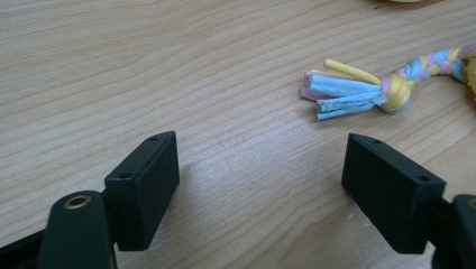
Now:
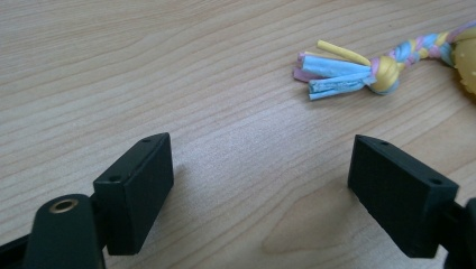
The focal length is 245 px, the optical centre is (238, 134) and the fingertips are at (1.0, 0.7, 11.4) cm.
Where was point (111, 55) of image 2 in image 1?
[113, 73]
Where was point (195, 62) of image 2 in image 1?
[199, 80]
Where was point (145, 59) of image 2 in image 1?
[148, 78]
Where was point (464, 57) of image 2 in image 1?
out of view
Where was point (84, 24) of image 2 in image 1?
[87, 41]
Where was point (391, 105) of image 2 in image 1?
[402, 125]
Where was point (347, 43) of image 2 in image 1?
[354, 59]
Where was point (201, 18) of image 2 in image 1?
[205, 34]
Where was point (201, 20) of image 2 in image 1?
[205, 37]
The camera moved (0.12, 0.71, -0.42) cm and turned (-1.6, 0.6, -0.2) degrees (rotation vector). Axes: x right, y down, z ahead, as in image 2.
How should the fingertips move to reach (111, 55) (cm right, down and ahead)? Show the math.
In image 1: (113, 73)
Lens distortion: small
Corrected for the turn = (113, 73) rotated by (1.6, -0.6, 0.2) degrees = (109, 65)
Shift in y = 65 − 55 = 10 px
Pixels from centre = 65 − 134 = -69 px
Depth = (focal length × move down − pixels from centre × move ahead) ÷ shift = (245 × 0.71 − (-69) × (-0.42)) ÷ 10 = (173.95 − 28.98) ÷ 10 = 144.97 ÷ 10 = 14.5 cm
Right of the camera = (x − centre x) × depth ÷ focal length = (111 − 238) × 14.5 ÷ 245 = -7.5 cm
Down from the camera = (y − centre y) × depth ÷ focal length = (55 − 134) × 14.5 ÷ 245 = -4.7 cm
From the fingertips = (right, down, depth) − fingertips = (-7.5, -4.7, 14.5) − (1.0, 0.7, 11.4) = (-8.5, -5.4, 3.1) cm
Would closing now pinch that exact spot? no
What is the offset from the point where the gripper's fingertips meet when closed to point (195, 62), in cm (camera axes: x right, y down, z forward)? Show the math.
In image 1: (199, 80)
Lens distortion: small
Corrected for the turn = (199, 80) rotated by (1.6, -0.6, 0.2) degrees = (196, 73)
Shift in y = 73 − 62 = 11 px
Pixels from centre = 73 − 134 = -61 px
Depth = (focal length × move down − pixels from centre × move ahead) ÷ shift = (245 × 0.71 − (-61) × (-0.42)) ÷ 11 = (173.95 − 25.62) ÷ 11 = 148.33 ÷ 11 = 13.5 cm
Right of the camera = (x − centre x) × depth ÷ focal length = (195 − 238) × 13.5 ÷ 245 = -2.4 cm
Down from the camera = (y − centre y) × depth ÷ focal length = (62 − 134) × 13.5 ÷ 245 = -4.0 cm
From the fingertips = (right, down, depth) − fingertips = (-2.4, -4.0, 13.5) − (1.0, 0.7, 11.4) = (-3.4, -4.7, 2.1) cm
Would closing now pinch that exact spot? no
